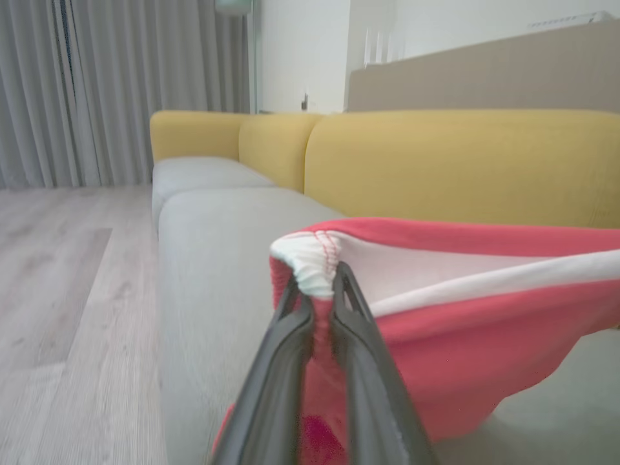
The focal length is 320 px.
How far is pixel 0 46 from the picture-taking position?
7.749ft

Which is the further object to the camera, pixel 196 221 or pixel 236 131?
pixel 236 131

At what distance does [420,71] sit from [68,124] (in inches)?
113.59

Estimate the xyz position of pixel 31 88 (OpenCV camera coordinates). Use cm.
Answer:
(-220.0, -114.6, 251.8)

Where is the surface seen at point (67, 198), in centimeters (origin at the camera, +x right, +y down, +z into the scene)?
(-184.1, -25.7, 242.6)

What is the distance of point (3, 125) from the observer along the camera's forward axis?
2.514 meters

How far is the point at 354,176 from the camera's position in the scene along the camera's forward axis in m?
1.066

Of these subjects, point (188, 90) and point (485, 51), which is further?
point (188, 90)

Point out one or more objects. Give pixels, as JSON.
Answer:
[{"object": "white waistband", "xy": [553, 272]}, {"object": "stretched garment", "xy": [475, 343]}]

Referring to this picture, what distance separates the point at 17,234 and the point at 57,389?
1.377 metres

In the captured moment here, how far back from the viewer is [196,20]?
2851 millimetres

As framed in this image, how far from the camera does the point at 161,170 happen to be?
182.8cm

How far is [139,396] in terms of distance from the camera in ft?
2.383

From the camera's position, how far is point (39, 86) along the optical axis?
8.367 ft

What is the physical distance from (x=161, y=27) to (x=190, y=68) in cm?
37.4

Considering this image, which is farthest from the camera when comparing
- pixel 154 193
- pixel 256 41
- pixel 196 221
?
pixel 256 41

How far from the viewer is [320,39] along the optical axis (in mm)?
1803

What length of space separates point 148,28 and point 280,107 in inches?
55.06
